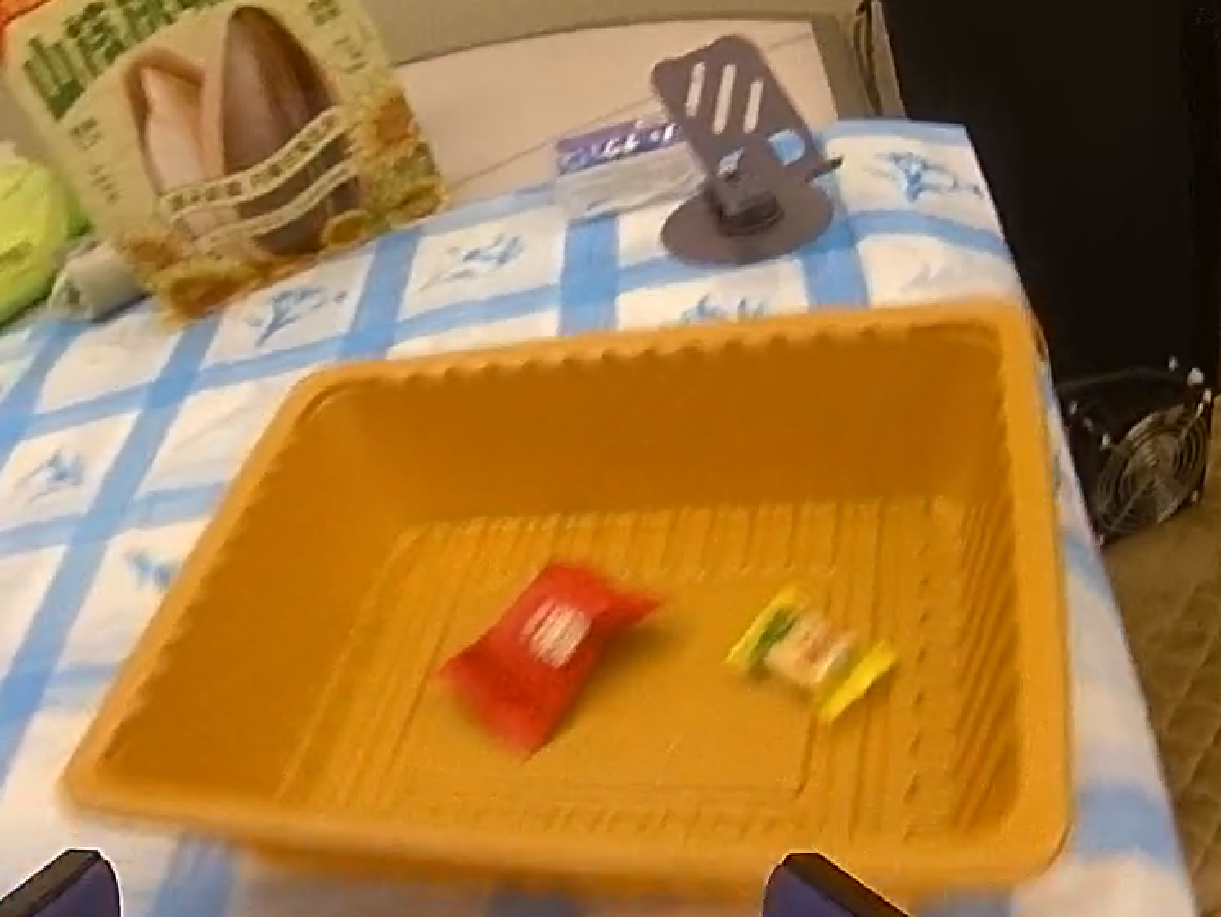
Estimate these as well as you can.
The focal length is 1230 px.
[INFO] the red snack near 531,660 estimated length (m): 0.061
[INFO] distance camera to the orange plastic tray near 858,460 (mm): 406
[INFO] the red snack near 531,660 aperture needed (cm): 3.3
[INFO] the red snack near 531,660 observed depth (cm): 38.9
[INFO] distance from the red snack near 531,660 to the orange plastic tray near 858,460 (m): 0.134
